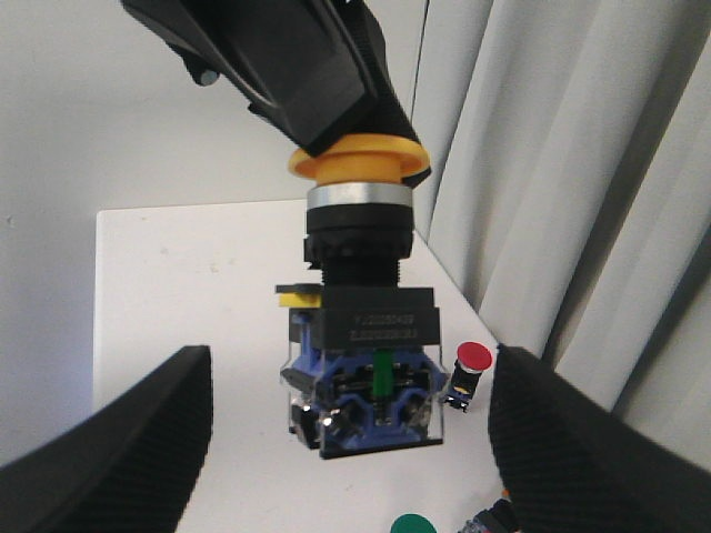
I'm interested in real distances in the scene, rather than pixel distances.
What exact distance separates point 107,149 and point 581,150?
23.86 inches

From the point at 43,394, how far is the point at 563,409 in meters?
1.074

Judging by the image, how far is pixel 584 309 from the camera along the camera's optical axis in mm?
594

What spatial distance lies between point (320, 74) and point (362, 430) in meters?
0.080

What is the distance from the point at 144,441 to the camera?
8.1 cm

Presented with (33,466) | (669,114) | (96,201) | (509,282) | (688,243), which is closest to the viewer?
(33,466)

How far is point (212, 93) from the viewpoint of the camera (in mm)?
761

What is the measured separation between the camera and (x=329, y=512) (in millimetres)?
513

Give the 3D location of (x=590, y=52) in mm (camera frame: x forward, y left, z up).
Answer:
(502, -217, 183)

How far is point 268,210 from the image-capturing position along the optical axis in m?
0.885

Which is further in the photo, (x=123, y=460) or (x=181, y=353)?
(x=181, y=353)

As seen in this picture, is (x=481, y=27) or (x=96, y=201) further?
(x=96, y=201)

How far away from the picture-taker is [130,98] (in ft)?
2.390

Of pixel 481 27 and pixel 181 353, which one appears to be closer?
pixel 181 353

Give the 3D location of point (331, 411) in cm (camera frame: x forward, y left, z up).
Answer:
(12.1, 0.4, -3.5)

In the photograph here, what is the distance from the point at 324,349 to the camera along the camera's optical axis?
0.121 meters

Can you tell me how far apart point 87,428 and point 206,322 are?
2.024ft

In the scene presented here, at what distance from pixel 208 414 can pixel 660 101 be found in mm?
492

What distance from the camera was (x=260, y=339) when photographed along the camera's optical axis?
669 mm

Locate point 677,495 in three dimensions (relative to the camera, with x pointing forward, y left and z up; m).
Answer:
(0.065, -0.038, -0.029)

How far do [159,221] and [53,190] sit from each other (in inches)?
5.64

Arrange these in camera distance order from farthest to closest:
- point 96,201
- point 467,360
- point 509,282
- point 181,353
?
point 96,201 → point 509,282 → point 467,360 → point 181,353

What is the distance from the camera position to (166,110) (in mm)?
756
